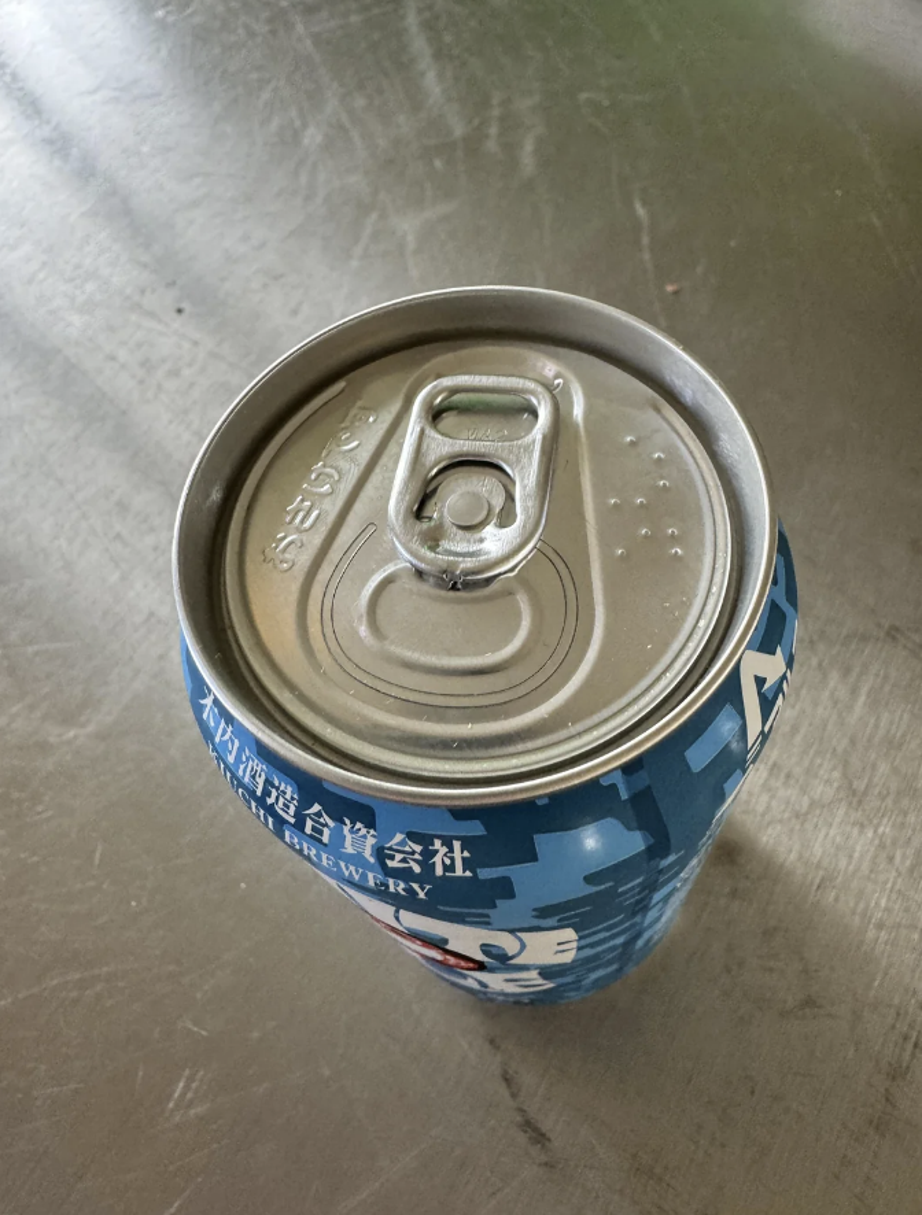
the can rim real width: 0.053 meters.
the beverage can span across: 0.068 meters.
